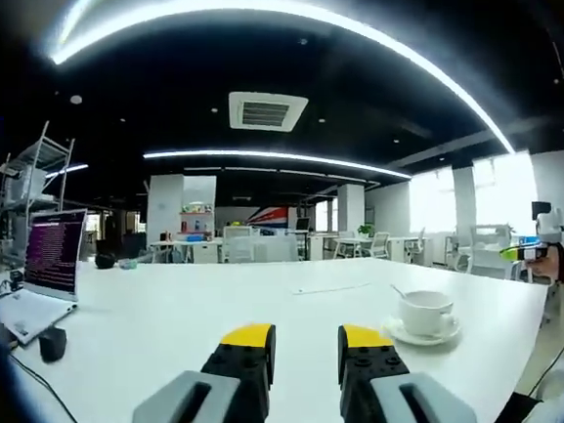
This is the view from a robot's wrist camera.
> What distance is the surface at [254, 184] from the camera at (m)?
5.77
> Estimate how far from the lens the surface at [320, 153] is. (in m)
4.35
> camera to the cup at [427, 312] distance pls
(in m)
0.23
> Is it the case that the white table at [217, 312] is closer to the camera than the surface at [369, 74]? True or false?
True.
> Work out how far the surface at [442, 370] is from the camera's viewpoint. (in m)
0.15
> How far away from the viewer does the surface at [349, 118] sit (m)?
2.92
